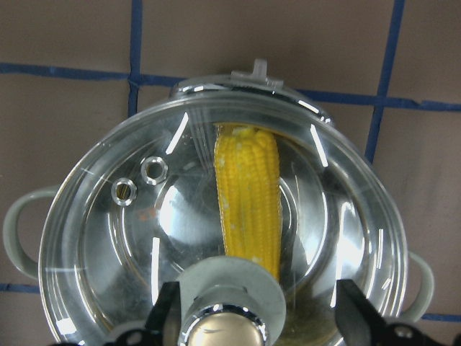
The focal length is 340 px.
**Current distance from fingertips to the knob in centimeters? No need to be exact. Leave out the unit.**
2

